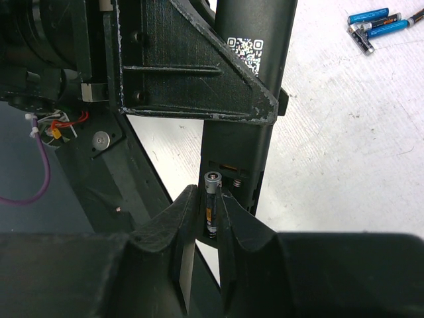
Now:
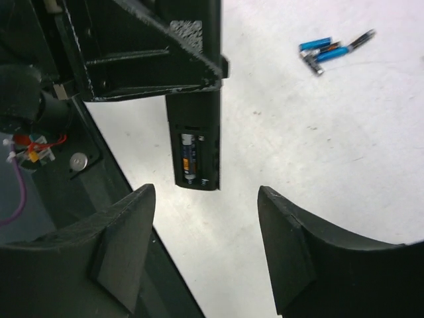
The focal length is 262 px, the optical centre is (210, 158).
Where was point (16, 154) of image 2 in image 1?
[38, 130]
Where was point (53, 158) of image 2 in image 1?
[75, 136]
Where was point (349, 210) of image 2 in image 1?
[387, 207]
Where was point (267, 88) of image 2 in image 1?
[306, 67]
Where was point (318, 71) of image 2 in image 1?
[369, 49]
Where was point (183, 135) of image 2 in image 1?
moved
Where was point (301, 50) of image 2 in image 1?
[350, 22]
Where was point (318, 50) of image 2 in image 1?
[371, 23]
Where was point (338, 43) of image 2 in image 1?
[396, 16]
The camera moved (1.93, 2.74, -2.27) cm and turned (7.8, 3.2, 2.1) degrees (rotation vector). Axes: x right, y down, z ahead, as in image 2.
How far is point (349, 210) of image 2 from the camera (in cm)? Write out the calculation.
In image 1: (387, 207)
Lens distortion: small
With the camera's turn undone = (387, 207) rotated by (-7.8, -3.2, -2.1) degrees = (374, 236)
Parallax in y = 236 - 210 = 26 px
Pixels from centre = 236 - 158 = 78 px
Depth = (focal length * move down - pixels from centre * move ahead) / parallax = (262 * 2.74 - 78 * (-2.27)) / 26 = (717.88 - (-177.06)) / 26 = 894.94 / 26 = 34.4 cm
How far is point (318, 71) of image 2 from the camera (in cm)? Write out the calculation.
In image 1: (369, 49)
Lens distortion: small
With the camera's turn undone = (369, 49) rotated by (-7.8, -3.2, -2.1) degrees = (340, 86)
Parallax in x = 340 - 318 = 22 px
Pixels from centre = 340 - 210 = 130 px
Depth = (focal length * move right - pixels from centre * move ahead) / parallax = (262 * 1.93 - 130 * (-2.27)) / 22 = (505.66 - (-295.1)) / 22 = 800.76 / 22 = 36.4 cm
